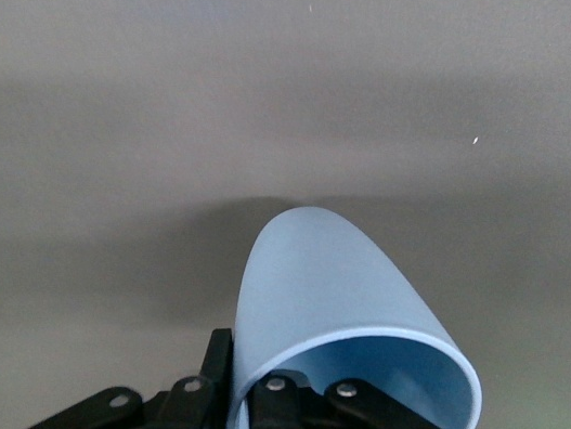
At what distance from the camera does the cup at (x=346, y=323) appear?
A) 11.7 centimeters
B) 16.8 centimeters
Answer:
A)
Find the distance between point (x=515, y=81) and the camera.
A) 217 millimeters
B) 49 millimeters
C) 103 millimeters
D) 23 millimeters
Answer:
A)
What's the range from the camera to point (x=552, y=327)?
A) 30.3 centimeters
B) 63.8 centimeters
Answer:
A)
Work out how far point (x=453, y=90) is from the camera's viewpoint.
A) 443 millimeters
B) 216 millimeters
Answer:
B)
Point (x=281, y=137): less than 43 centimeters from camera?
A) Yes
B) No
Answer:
A)
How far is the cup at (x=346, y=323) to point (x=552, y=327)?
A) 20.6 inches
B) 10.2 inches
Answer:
B)
